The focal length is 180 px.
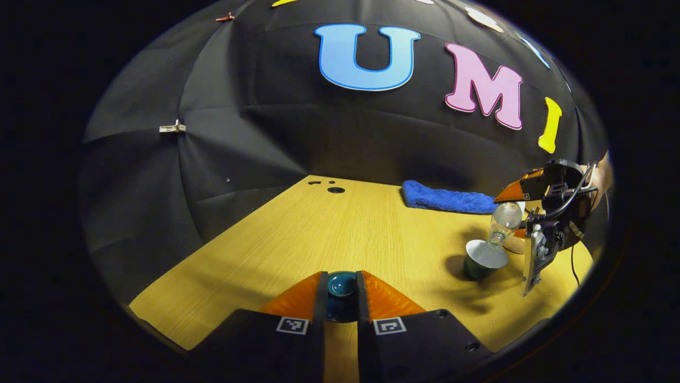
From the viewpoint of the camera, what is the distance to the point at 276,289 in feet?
0.567

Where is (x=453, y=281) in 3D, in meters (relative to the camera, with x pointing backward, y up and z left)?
(-0.192, -0.148, -0.167)

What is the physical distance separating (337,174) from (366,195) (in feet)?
0.558

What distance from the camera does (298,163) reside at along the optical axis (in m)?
0.646

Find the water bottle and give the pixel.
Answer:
(504, 219)

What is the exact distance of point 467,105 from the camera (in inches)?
15.80

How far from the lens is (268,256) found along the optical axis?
0.754 ft

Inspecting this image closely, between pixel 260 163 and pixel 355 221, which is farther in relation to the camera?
pixel 260 163

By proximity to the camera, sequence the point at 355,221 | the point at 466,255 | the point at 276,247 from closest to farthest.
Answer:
the point at 466,255 → the point at 276,247 → the point at 355,221

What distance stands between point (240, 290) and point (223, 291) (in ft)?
0.076

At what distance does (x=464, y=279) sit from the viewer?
0.191 metres

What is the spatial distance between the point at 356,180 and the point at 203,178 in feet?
1.818

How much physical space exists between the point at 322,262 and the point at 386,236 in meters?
0.140

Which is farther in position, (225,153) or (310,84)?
(225,153)

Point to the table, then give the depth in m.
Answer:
(315, 233), 0.313 m

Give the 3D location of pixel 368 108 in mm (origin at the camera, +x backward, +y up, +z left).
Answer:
(-488, 286, -86)

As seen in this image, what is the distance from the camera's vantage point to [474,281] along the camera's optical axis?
0.182 metres

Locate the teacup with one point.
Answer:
(484,258)

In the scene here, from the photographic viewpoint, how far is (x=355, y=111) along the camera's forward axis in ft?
1.646

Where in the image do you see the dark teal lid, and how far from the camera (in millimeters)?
[341, 284], 118 millimeters

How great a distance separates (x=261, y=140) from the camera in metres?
0.581
